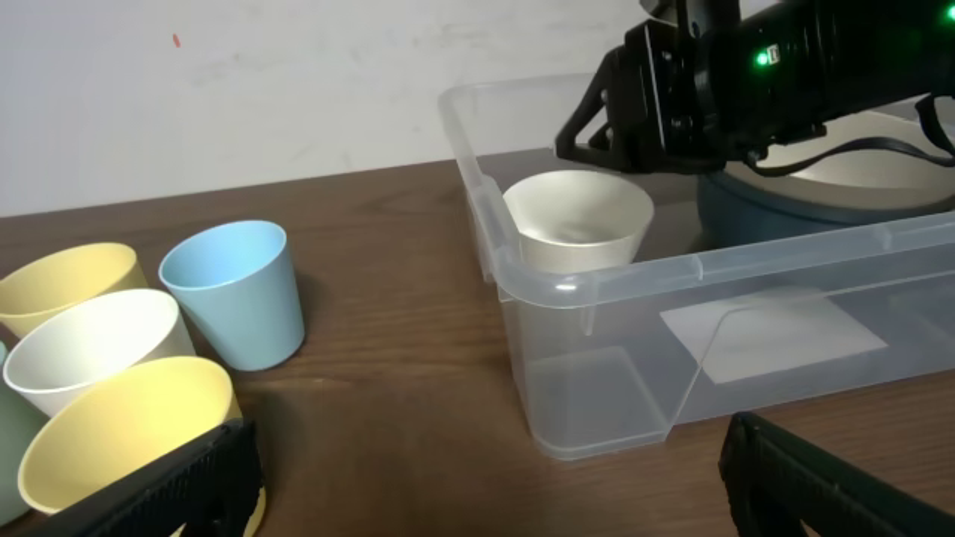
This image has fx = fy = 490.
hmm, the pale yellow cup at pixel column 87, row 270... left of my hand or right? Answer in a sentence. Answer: The pale yellow cup at pixel column 87, row 270 is positioned to the gripper's left.
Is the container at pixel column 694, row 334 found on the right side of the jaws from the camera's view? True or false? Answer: true
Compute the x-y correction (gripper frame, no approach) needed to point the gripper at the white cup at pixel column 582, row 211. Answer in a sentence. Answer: The alignment correction needed for the white cup at pixel column 582, row 211 in the gripper's frame is 9.0cm right and 7.0cm down.
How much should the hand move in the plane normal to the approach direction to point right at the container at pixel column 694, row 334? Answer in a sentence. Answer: The in-plane displacement from the gripper axis to the container at pixel column 694, row 334 amounts to 9.6cm right and 4.9cm down.
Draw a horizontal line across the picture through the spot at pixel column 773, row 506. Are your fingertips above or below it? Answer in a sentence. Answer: The fingertips appear above the spot at pixel column 773, row 506 in the picture.
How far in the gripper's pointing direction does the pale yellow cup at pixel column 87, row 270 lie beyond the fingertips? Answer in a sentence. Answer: In the gripper's forward direction, the gap from the tips to the pale yellow cup at pixel column 87, row 270 measures 21.7cm.
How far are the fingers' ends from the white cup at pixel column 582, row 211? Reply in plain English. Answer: Distance from the fingertips to the white cup at pixel column 582, row 211: 35.7cm.
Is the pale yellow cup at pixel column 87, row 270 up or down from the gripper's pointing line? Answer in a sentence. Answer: To aim directly at the pale yellow cup at pixel column 87, row 270, the end effector must shift, in its own frame, down.
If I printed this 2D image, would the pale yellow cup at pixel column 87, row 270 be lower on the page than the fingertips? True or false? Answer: False.
